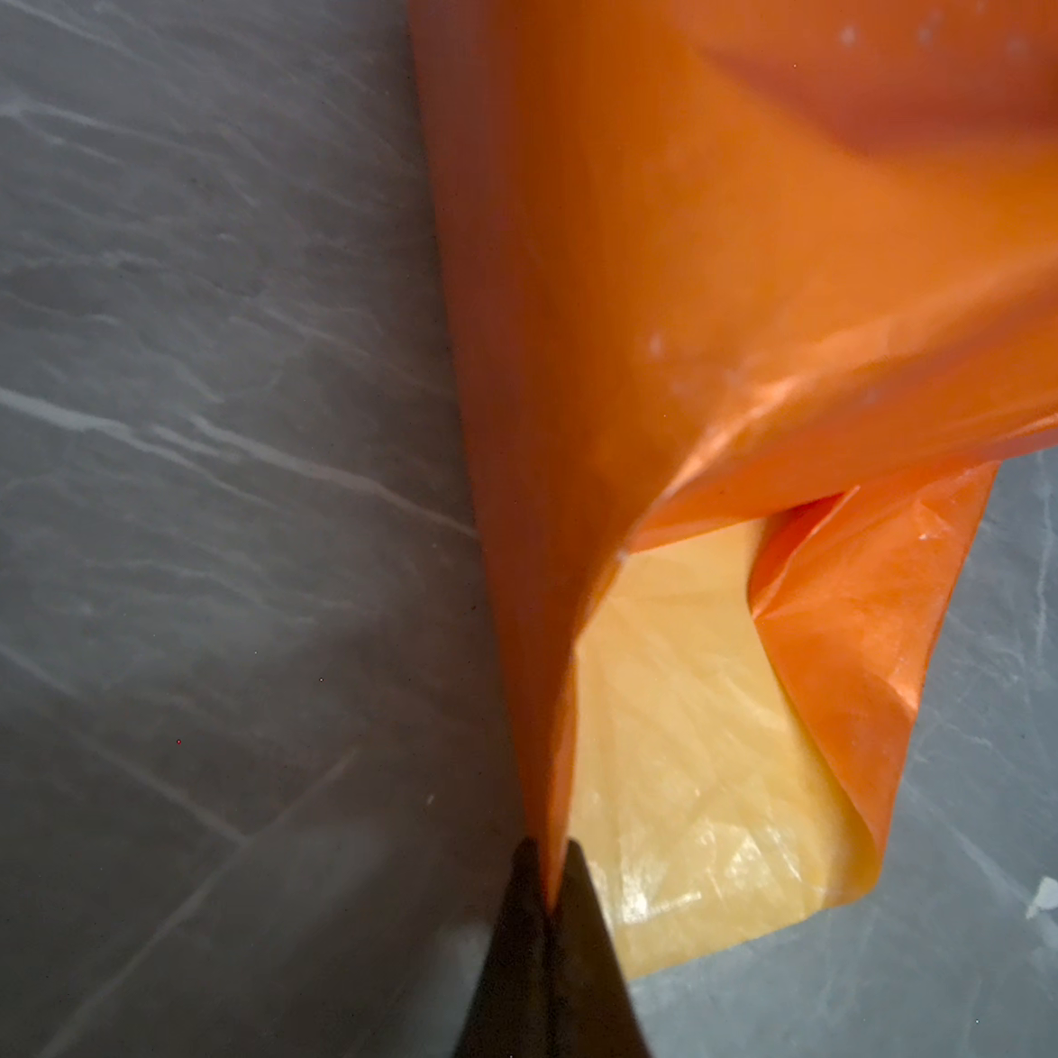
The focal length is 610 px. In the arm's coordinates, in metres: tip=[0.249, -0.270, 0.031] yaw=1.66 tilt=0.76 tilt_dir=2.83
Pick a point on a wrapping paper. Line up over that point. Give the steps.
Wrapping paper: at (839, 245)
Going straight down, the gripper lands at: (524, 847)
Error right in the picture ≈ 0.004 m
Error up in the picture ≈ 0.063 m
Picture right, in the arm's axes = (cos(yaw), sin(yaw)) = (cos(1.66), sin(1.66)) = (-0.089, 0.996)
Picture up, in the arm's axes = (-sin(yaw), cos(yaw)) = (-0.996, -0.089)
Move = error right × picture right + error up × picture up = 0.004 × (-0.089, 0.996) + 0.063 × (-0.996, -0.089) = (-0.063, -0.002) m
New position = tip + move = (0.249, -0.270) + (-0.063, -0.002) = (0.186, -0.272) m
Length of the move = √((-0.063)² + (-0.002)²) = 0.063 m
Lined up already (within 0.02 m)? 0.063 ≥ 0.02, so no
